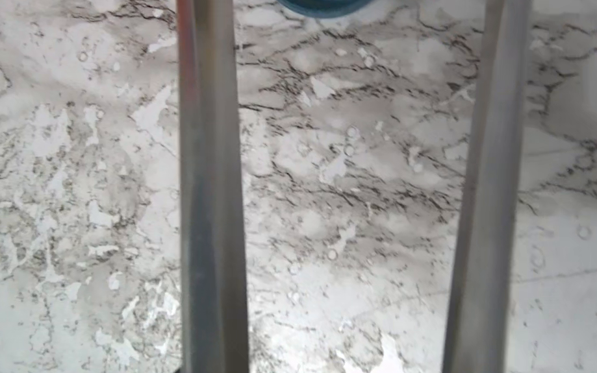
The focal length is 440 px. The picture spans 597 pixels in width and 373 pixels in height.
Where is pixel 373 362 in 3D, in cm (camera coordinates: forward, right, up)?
(21.0, 3.6, -7.6)

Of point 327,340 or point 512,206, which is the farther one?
point 327,340

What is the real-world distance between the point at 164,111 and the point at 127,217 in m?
0.055

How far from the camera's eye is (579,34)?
174mm

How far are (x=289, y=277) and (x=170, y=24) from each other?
0.134 m

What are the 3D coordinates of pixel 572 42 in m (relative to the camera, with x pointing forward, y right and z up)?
(0.175, 0.119, 0.058)

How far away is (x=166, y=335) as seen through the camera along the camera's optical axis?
238mm

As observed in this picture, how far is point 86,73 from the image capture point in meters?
0.239

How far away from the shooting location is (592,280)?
18.1 cm

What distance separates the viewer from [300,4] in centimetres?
19.6

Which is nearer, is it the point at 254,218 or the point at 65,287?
the point at 254,218

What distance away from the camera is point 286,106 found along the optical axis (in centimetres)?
21.1

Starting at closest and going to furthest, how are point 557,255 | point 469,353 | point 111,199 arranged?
point 469,353, point 557,255, point 111,199

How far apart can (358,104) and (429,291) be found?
0.087m

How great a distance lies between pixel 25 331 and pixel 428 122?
240mm

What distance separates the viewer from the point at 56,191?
24.9 cm

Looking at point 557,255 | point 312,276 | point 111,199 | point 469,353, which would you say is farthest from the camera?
point 111,199

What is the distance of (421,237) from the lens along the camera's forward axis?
0.199 metres

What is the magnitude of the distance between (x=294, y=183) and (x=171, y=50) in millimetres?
91

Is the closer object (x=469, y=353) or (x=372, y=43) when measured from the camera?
(x=469, y=353)

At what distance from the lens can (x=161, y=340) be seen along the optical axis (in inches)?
9.39

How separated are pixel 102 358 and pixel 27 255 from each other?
0.067 metres

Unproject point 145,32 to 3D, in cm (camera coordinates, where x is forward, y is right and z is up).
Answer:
(22.8, -7.8, 7.6)
